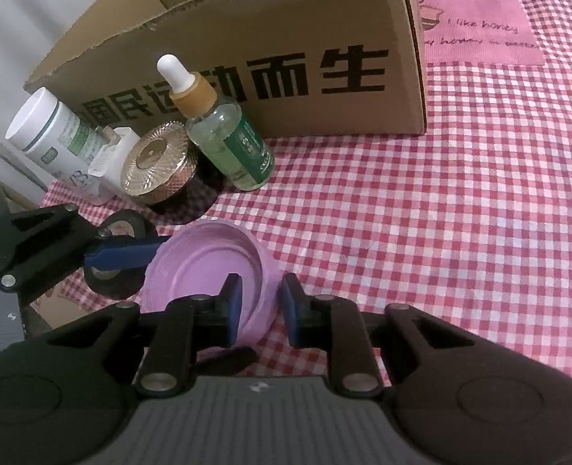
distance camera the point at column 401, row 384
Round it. 6cm
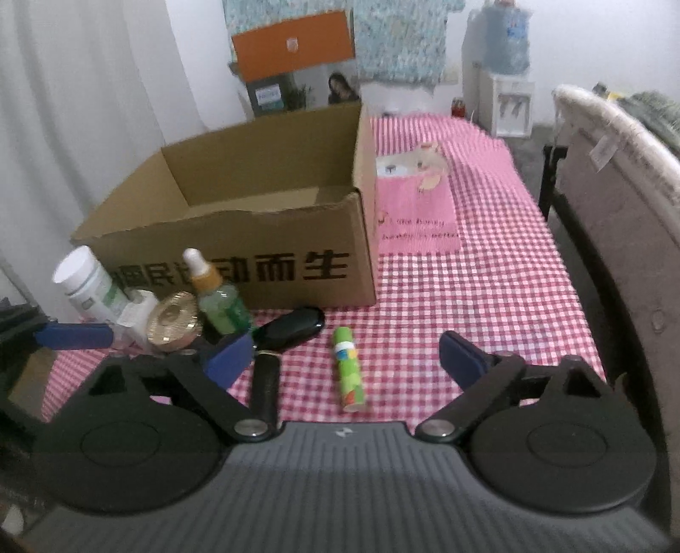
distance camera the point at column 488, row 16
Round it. 112cm
